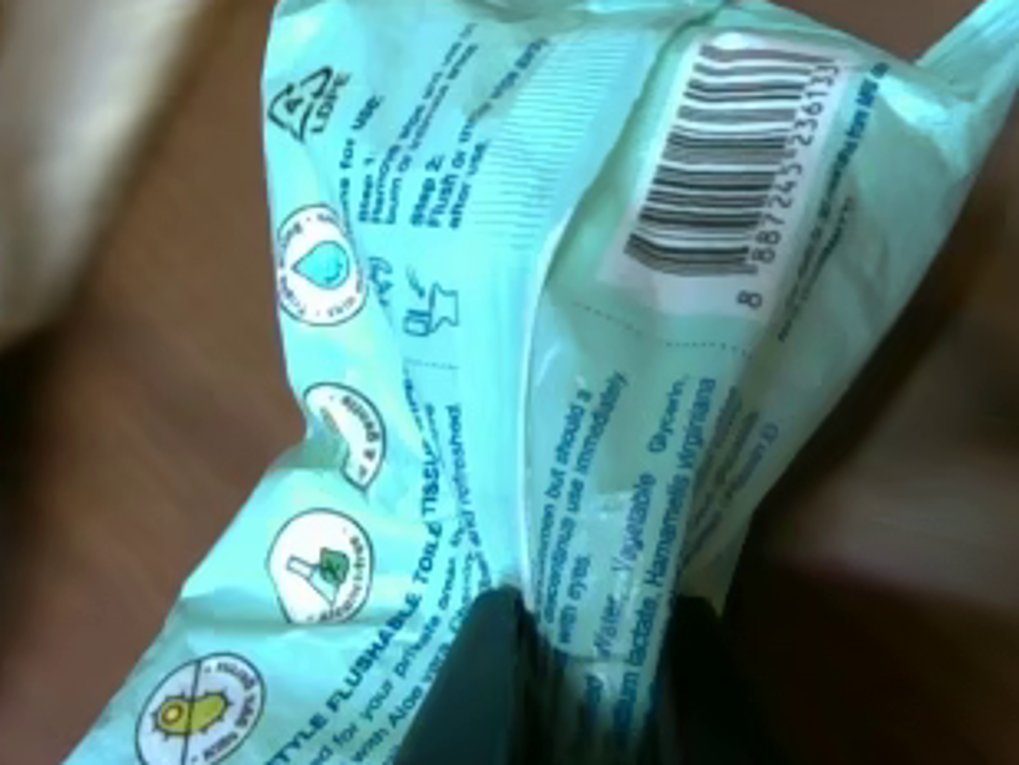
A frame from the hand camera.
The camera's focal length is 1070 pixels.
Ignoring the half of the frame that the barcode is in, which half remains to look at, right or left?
left

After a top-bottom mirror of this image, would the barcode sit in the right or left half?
right

